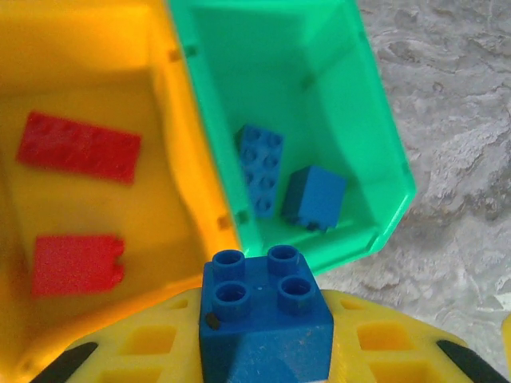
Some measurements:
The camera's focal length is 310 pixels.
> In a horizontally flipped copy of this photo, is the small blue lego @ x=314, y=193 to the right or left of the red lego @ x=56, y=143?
Left.
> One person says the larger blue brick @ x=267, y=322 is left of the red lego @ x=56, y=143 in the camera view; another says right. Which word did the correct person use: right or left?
Right.
